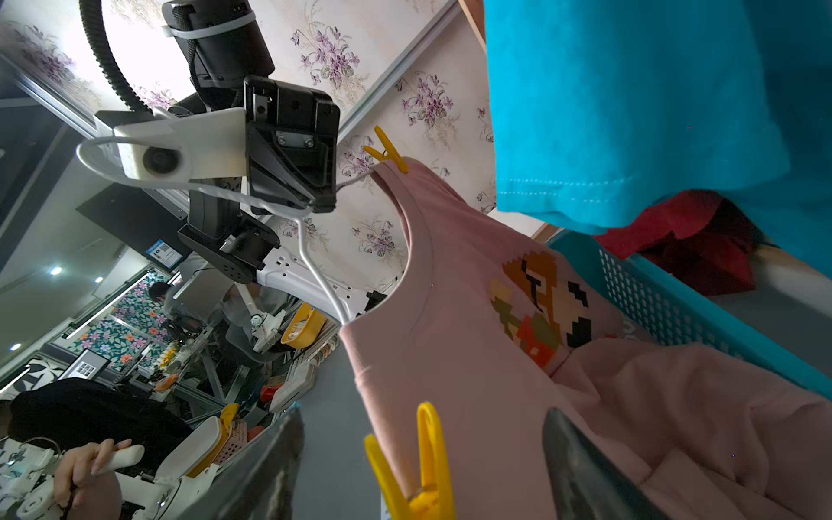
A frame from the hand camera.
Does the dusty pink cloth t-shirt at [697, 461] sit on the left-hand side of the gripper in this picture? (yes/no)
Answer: No
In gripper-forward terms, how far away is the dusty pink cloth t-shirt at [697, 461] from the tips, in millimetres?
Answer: 63 millimetres
